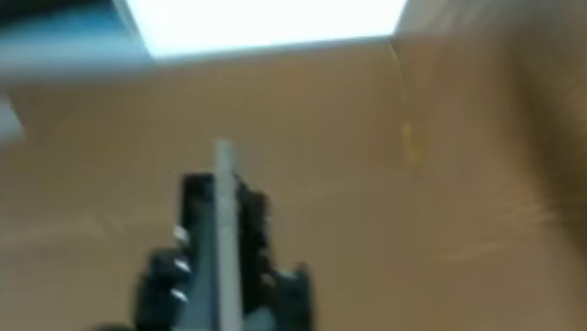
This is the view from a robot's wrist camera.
- camera-to-surface at (102, 226) distance: 0.918 m
- the surface at (293, 309) depth (from camera): 0.390 m
- depth at the surface at (415, 9): 0.832 m
- the surface at (325, 120) distance from the surface at (415, 9): 0.212 m
